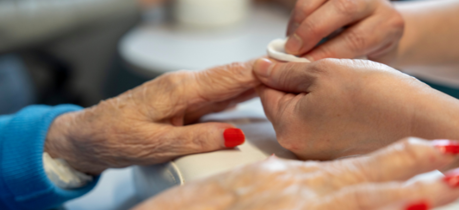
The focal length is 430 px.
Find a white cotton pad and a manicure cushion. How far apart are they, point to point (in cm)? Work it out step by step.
White cotton pad: at (281, 52), depth ≈ 36.8 cm
Manicure cushion: at (218, 158), depth ≈ 32.4 cm
Gap in the image plane ≈ 10.1 cm
Depth gap = 36.8 - 32.4 = 4.4 cm
Distance = √(gap in the image plane² + depth gap²) = √(10.1² + 4.4²) = 11.0 cm
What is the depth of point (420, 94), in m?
0.261
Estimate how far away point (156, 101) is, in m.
0.349
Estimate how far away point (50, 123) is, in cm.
37.3
